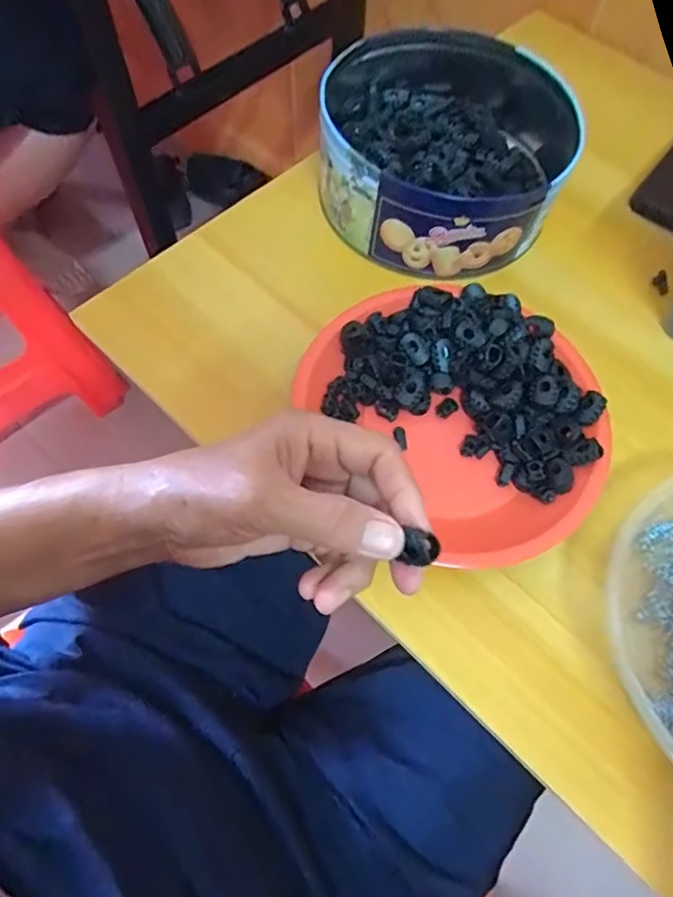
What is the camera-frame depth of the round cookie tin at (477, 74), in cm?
43.2
